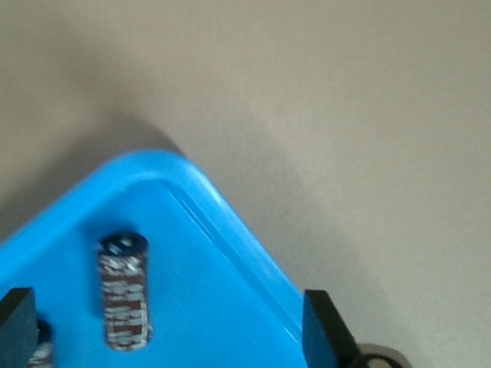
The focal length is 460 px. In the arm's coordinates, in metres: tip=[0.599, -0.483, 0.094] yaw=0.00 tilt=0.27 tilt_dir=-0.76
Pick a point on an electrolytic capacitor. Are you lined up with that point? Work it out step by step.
Electrolytic capacitor: at (121, 254)
Spot straight below the gripper: (144, 204)
Offset right in the image: about -0.015 m
Offset up in the image: about -0.021 m
Image right, in the arm's axes = (cos(yaw), sin(yaw)) = (cos(0.00), sin(0.00)) = (1.000, 0.000)
Image up, in the arm's axes = (-sin(yaw), cos(yaw)) = (0.000, 1.000)
Move = offset right * image right + offset up * image up = -0.015 * (1.000, 0.000) + (-0.021) * (0.000, 1.000) = (-0.015, -0.021) m
Goal = tip + move = (0.599, -0.483) + (-0.015, -0.021) = (0.584, -0.504) m
Distance to move = sqrt((-0.015)^2 + (-0.021)^2) = 0.026 m
Lined up (within 0.02 m)? 0.026 >= 0.02, so no
